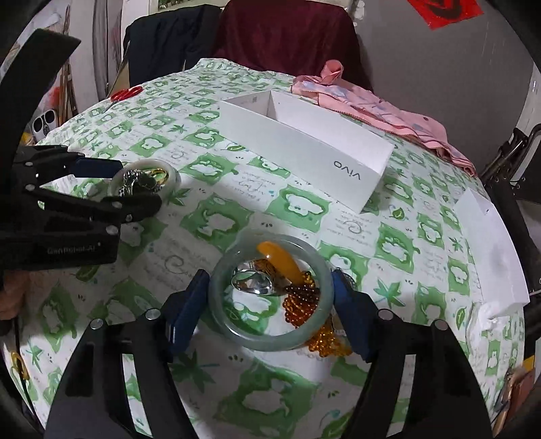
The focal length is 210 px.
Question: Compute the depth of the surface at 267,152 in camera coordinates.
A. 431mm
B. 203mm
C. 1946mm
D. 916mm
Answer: B

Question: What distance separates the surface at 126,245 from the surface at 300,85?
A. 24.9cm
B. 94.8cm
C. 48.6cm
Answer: C

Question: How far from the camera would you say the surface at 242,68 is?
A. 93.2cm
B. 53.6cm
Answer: B

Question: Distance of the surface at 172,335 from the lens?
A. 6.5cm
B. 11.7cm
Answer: A

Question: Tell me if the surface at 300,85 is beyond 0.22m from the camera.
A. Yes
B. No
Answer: A

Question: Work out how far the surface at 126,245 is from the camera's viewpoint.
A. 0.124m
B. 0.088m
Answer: A

